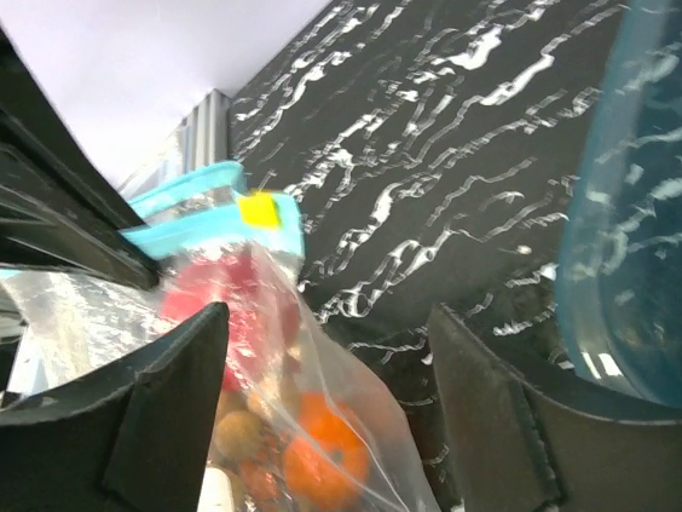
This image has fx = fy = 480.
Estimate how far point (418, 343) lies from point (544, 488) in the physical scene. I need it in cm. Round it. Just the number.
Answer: 24
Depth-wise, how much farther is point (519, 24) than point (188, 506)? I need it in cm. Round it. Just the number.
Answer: 24
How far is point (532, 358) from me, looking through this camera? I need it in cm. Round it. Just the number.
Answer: 10
